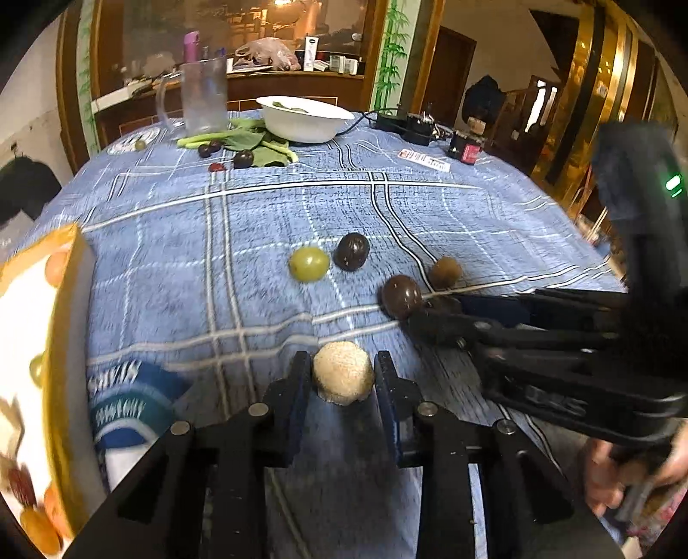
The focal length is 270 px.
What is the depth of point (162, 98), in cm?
25.7
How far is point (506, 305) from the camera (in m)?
0.136
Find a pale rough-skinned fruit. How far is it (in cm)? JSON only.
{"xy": [342, 372], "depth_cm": 11.1}
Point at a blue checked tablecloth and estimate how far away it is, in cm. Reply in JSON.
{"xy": [258, 223], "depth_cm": 21.1}
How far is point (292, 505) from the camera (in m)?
0.085
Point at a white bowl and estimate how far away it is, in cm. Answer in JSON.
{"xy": [301, 118], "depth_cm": 29.2}
